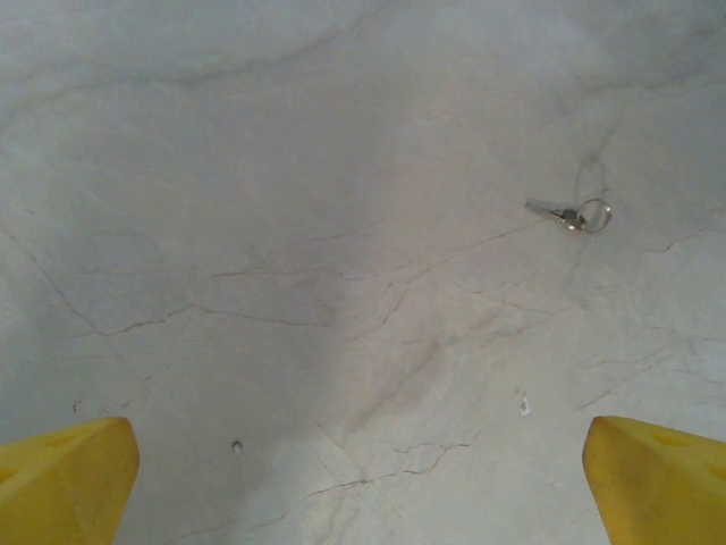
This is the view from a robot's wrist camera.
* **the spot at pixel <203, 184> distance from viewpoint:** 8 in
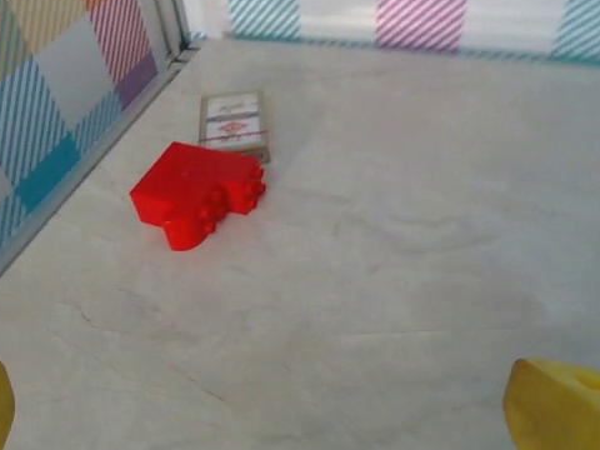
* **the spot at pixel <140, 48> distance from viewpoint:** 22 in
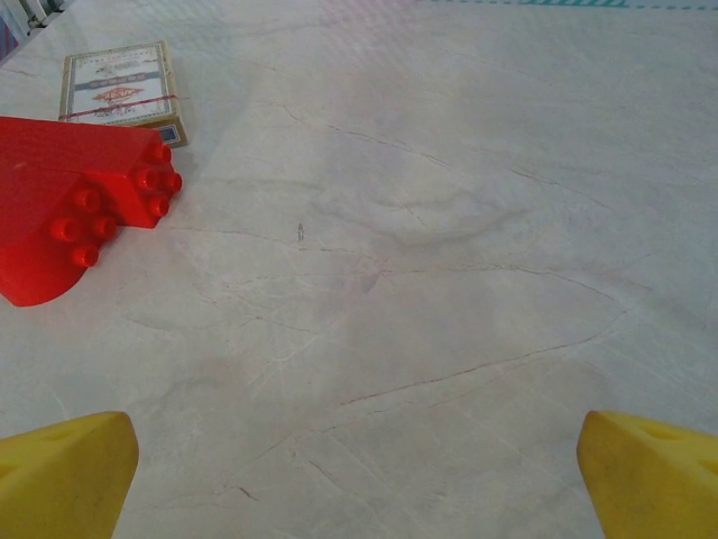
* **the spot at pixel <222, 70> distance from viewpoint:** 11 in
